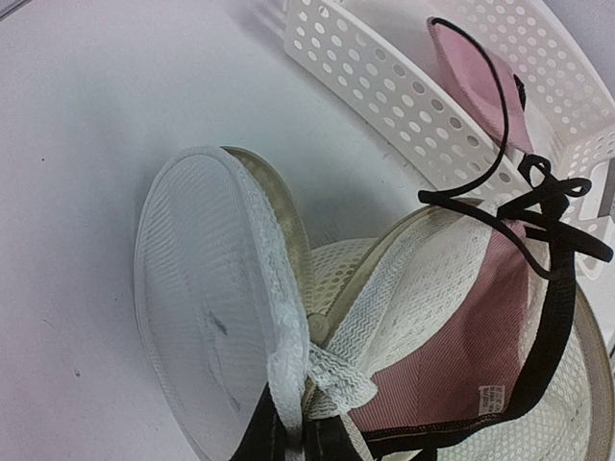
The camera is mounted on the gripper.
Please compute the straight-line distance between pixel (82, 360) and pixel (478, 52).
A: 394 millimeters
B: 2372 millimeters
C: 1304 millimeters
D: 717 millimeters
A: 394 millimeters
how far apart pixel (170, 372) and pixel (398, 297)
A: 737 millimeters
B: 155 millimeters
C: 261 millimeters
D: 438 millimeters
B: 155 millimeters
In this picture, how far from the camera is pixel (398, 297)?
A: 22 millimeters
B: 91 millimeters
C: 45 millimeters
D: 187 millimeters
B: 91 millimeters
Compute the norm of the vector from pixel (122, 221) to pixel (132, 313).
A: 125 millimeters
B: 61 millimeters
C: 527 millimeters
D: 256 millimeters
B: 61 millimeters
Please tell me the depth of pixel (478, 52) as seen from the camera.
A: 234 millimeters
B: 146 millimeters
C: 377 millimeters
A: 234 millimeters
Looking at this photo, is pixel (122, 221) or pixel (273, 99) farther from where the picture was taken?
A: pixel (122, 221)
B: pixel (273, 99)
B: pixel (273, 99)
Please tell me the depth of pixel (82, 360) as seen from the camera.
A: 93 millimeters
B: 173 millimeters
B: 173 millimeters
